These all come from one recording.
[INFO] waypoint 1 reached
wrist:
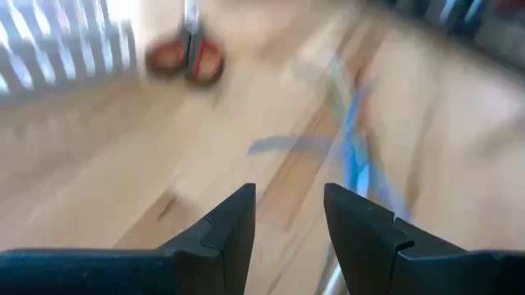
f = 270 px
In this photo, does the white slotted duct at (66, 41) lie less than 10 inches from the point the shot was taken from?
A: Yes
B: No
A: Yes
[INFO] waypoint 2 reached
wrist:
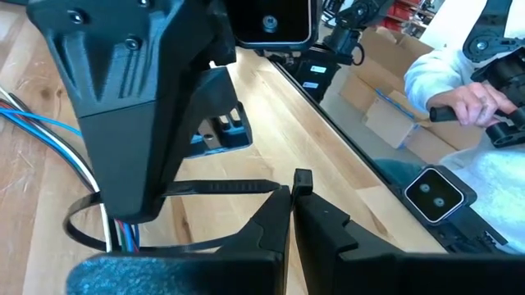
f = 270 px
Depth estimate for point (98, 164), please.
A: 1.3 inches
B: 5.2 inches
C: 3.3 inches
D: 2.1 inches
C: 3.3 inches
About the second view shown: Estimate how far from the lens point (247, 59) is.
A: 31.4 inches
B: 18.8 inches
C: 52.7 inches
B: 18.8 inches
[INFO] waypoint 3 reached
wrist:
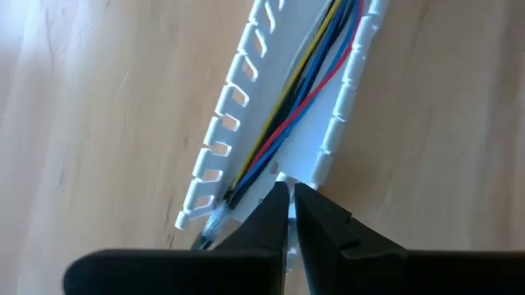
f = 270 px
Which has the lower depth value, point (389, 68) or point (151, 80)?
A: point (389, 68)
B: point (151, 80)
A: point (389, 68)
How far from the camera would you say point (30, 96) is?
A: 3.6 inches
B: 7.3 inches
B: 7.3 inches
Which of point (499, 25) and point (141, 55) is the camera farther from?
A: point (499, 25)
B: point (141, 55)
B: point (141, 55)
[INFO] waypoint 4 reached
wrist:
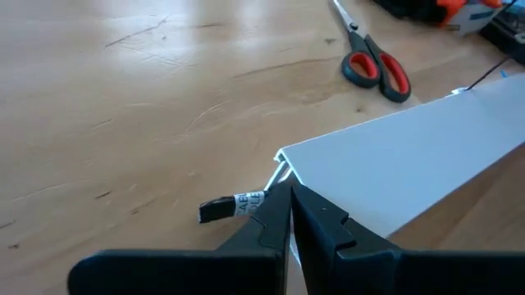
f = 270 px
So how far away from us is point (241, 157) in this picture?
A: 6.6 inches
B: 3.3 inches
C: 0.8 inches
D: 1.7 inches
A: 6.6 inches
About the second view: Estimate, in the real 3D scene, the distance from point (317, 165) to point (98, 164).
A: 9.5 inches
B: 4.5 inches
A: 9.5 inches
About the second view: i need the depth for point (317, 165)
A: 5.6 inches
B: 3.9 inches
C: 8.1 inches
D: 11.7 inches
D: 11.7 inches
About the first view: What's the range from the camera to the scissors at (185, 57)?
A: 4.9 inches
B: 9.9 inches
B: 9.9 inches
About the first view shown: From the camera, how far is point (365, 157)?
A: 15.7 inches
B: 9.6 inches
B: 9.6 inches
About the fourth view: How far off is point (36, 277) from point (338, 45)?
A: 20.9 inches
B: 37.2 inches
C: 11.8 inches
C: 11.8 inches
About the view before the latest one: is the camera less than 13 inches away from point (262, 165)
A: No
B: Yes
B: Yes
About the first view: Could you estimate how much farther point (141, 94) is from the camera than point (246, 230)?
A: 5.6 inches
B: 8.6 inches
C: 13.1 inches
A: 5.6 inches
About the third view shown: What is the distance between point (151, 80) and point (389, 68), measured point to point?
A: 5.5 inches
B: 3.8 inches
A: 5.5 inches
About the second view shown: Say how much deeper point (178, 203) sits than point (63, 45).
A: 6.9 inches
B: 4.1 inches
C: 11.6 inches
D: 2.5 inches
B: 4.1 inches
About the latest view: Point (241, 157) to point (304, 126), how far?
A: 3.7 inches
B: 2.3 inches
B: 2.3 inches
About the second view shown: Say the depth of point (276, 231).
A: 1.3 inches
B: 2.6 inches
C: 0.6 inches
B: 2.6 inches
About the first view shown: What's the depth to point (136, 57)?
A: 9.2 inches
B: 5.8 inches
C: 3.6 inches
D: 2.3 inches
A: 9.2 inches
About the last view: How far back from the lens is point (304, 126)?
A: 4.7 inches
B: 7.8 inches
B: 7.8 inches
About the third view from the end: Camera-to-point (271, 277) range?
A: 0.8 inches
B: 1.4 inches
B: 1.4 inches
